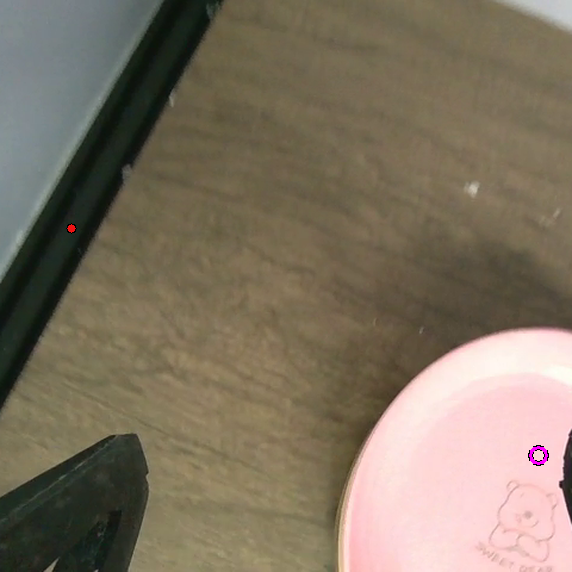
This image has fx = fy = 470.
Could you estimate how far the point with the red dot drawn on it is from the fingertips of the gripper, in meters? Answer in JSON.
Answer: {"answer_m": 0.293}
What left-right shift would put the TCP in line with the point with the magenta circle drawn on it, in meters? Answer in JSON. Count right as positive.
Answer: {"right_m": 0.100}
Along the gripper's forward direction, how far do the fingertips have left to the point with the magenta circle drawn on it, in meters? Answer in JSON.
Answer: {"answer_m": 0.117}
